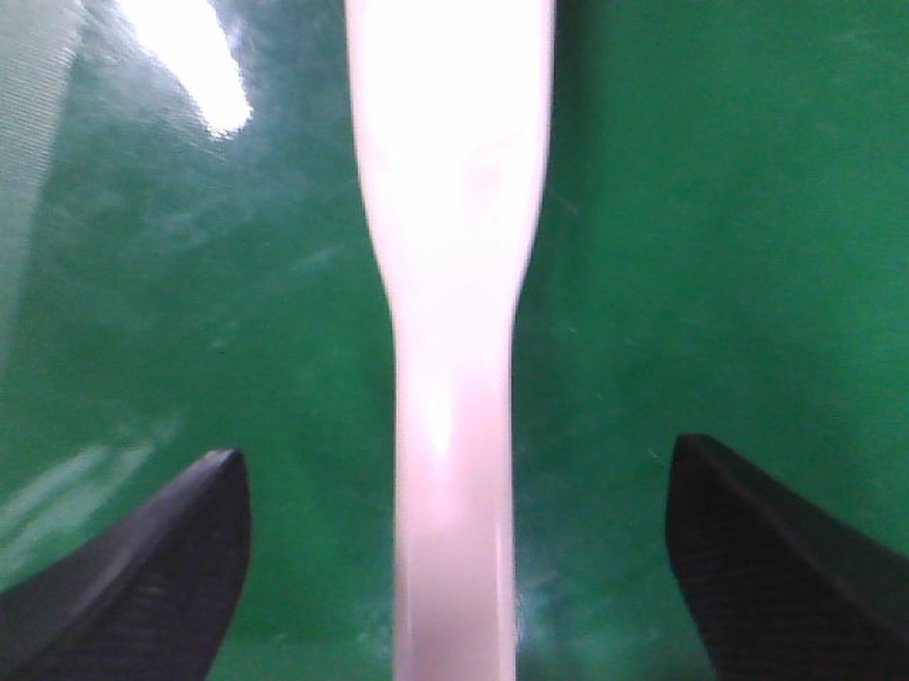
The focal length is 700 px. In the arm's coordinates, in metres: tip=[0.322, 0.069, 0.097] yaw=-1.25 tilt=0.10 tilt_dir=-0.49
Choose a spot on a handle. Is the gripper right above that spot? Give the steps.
Handle: pixel (452, 284)
Spot straight below the gripper: (445, 429)
Offset right in the image: about 0.001 m
Offset up in the image: about 0.029 m
Image right, in the arm's axes = (cos(yaw), sin(yaw)) = (cos(-1.25), sin(-1.25)) = (0.315, -0.949)
Image up, in the arm's axes = (-sin(yaw), cos(yaw)) = (0.949, 0.315)
Move = offset right * image right + offset up * image up = 0.001 * (0.315, -0.949) + 0.029 * (0.949, 0.315) = (0.028, 0.008) m
New position = tip + move = (0.322, 0.069) + (0.028, 0.008) = (0.350, 0.077) m
Length of the move = sqrt(0.028^2 + 0.008^2) = 0.029 m
Lined up (within 0.02 m)? 0.029 >= 0.02, so no
